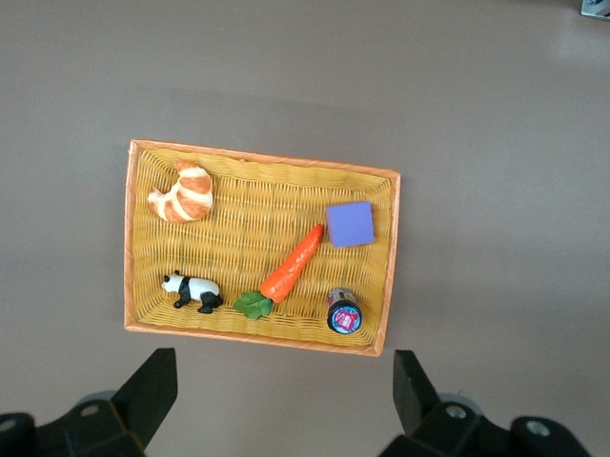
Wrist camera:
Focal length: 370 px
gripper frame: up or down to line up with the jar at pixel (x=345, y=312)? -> Down.
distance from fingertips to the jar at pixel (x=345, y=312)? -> 37 centimeters.
